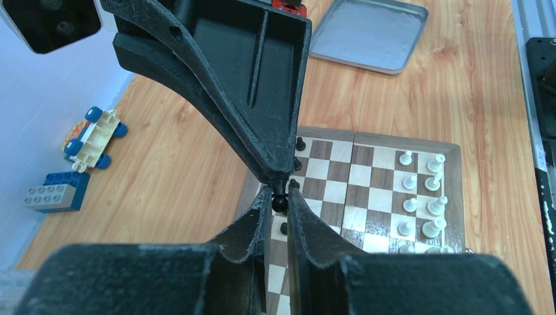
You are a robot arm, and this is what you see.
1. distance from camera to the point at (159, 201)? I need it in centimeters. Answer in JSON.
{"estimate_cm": 44.2}
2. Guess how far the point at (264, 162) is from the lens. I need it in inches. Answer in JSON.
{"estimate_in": 5.1}
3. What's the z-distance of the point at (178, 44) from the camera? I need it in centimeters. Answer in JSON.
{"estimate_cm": 13.2}
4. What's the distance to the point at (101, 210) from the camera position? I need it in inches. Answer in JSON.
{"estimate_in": 17.6}
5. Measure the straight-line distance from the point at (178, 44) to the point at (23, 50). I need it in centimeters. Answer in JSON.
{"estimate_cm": 44.5}
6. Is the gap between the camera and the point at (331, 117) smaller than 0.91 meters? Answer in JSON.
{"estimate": true}
